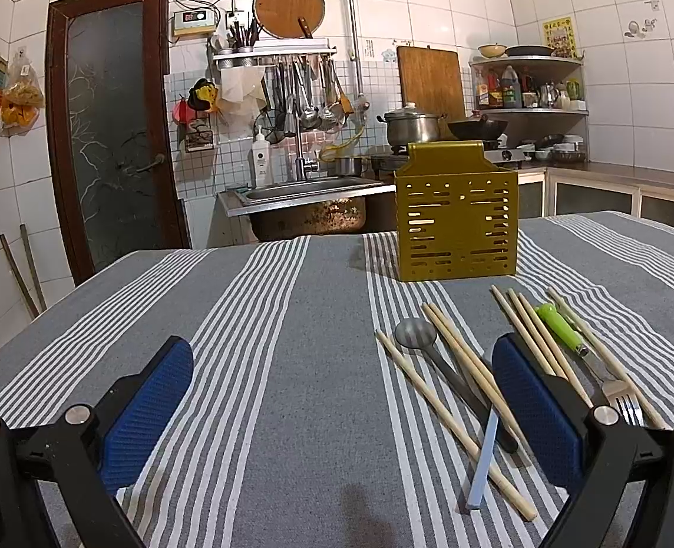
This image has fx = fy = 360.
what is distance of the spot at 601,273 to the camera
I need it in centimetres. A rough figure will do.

37

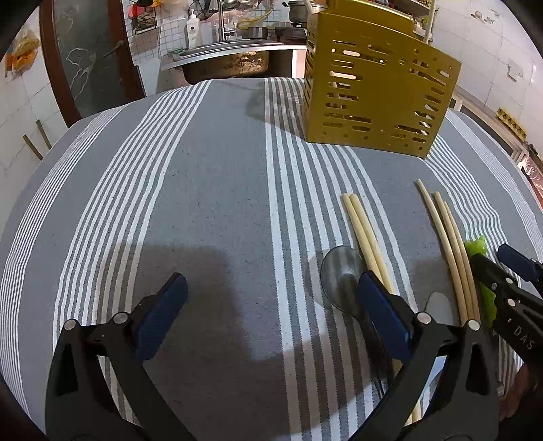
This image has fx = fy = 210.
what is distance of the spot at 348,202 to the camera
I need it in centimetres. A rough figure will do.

14

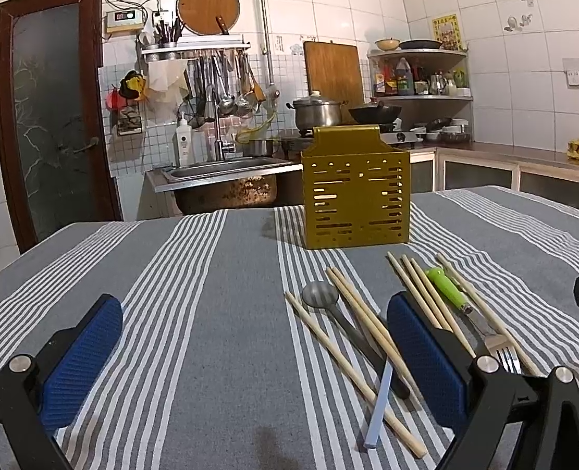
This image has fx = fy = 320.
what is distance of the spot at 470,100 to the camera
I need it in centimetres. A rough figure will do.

188

